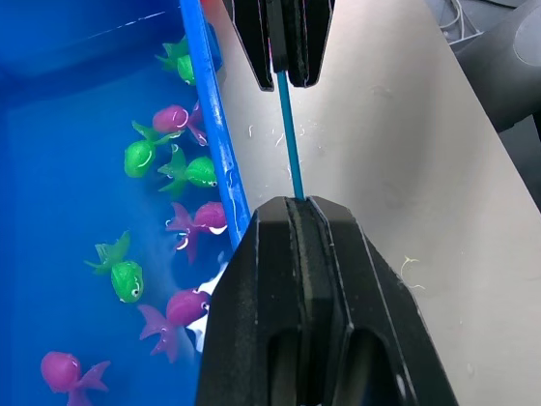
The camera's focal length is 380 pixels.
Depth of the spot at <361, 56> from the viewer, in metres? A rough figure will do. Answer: 0.29 metres.
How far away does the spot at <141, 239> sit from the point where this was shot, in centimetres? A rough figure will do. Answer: 23 centimetres.
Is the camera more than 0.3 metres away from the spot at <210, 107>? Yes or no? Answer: No.
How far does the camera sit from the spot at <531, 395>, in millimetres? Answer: 192 millimetres.
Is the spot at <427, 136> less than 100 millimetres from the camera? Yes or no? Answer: No.
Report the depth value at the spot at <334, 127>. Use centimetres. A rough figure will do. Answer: 27 centimetres.
